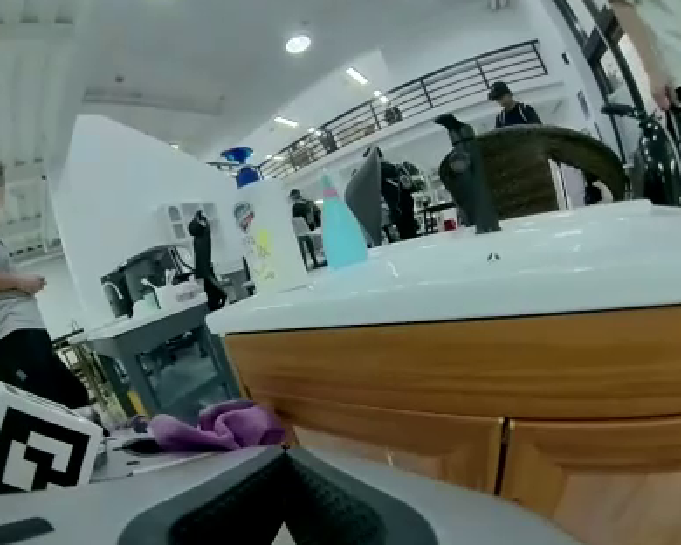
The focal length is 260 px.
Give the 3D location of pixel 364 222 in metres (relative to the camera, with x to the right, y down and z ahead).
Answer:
(0.081, -0.169, 0.913)

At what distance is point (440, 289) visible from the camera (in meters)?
0.163

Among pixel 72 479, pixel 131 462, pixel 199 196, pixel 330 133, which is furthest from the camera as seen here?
pixel 330 133

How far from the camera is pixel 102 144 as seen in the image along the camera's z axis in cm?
253.5

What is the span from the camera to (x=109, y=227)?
8.015 feet

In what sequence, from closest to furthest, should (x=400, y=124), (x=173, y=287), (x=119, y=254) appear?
(x=173, y=287) → (x=119, y=254) → (x=400, y=124)

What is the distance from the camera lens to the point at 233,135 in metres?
5.400

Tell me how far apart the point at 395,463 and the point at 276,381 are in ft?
0.489

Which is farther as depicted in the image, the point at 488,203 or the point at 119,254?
the point at 119,254

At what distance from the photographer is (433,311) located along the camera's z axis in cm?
16.8

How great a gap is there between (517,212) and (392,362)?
0.619m

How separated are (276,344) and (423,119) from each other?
19.414 ft

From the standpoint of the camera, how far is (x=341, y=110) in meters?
5.746

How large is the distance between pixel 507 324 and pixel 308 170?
6.584 m

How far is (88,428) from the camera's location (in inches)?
3.53

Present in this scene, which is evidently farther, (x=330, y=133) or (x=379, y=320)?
(x=330, y=133)

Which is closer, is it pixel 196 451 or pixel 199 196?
pixel 196 451

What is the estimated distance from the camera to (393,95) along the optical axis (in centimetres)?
538.6

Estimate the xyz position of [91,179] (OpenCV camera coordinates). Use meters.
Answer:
(-2.891, -1.290, 2.322)

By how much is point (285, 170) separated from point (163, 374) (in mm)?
6186

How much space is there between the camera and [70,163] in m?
2.081

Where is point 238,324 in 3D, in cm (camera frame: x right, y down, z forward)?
(-11.1, 5.5, 26.8)

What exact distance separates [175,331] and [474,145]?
100.3cm
